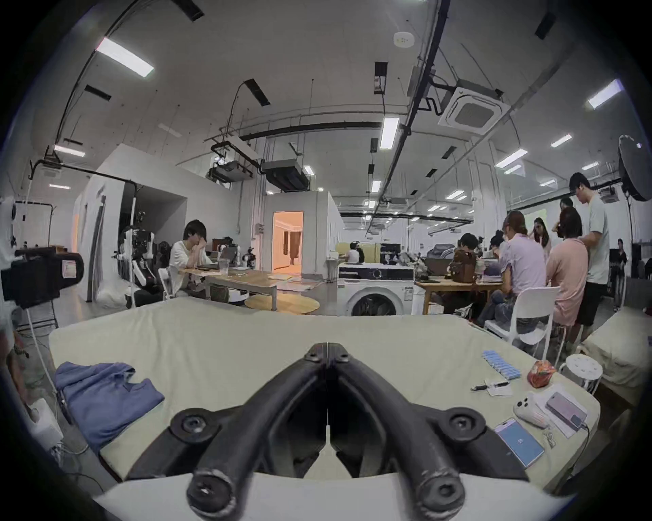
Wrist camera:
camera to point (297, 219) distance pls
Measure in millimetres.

Measured from the camera, point (297, 219) is 6693 millimetres away.

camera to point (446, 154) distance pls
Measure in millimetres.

Measured from the camera, point (446, 154) is 6023 millimetres away.

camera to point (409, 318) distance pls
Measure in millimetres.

Measured from the camera, point (409, 318) is 1057 millimetres away.

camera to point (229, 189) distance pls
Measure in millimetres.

Measured from the camera, point (229, 189) is 5669 millimetres away.

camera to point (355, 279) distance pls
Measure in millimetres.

Measured from the camera, point (355, 279) is 1404 millimetres away.

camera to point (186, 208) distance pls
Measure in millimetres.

Measured from the camera, point (186, 208) is 4048 millimetres away.

